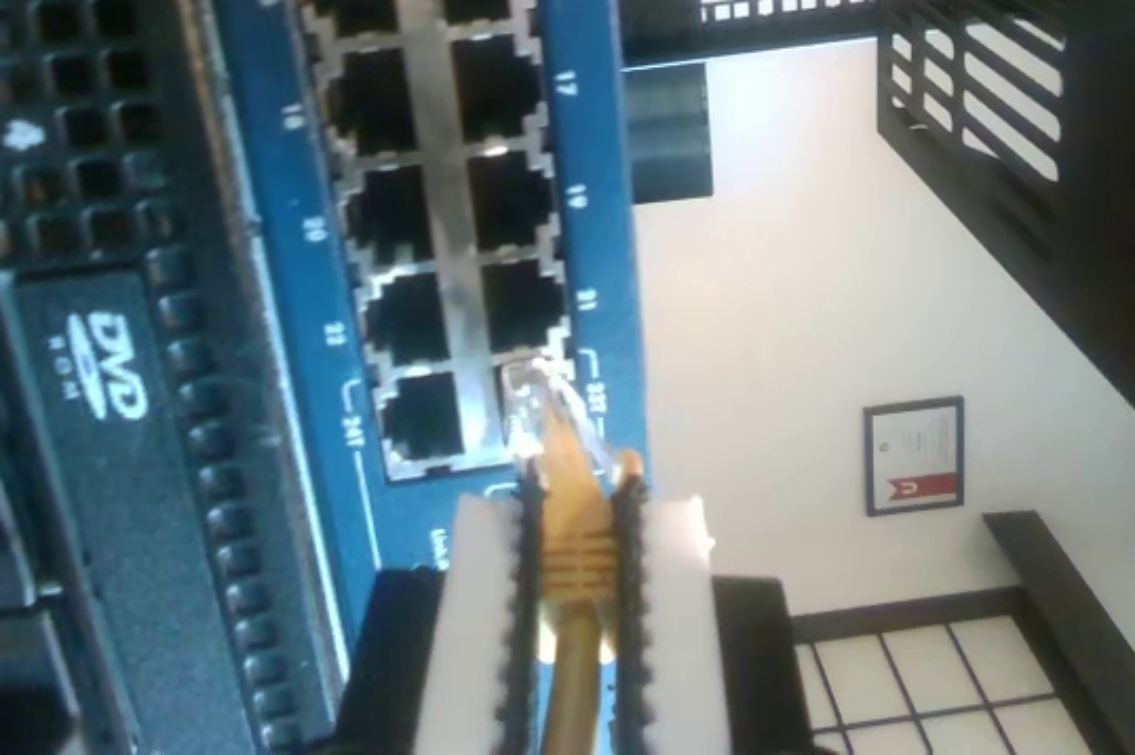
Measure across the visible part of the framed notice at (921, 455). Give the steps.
Real size ≈ 31.2 cm
Opposite edges: (866, 458), (963, 454)
Size in pixels = √((963 − 866)² + (458 − 454)²) = 97 px
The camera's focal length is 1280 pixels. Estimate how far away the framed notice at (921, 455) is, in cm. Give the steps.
Distance = focal length × real size / size in pixels = 1280 × 31.2 / 97 = 411.7 cm
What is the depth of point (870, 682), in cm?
381.0
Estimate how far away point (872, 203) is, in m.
3.38
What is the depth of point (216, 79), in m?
0.14
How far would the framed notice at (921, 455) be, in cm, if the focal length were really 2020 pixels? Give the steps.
Distance = focal length × real size / size in pixels = 2020 × 31.2 / 97 = 649.7 cm
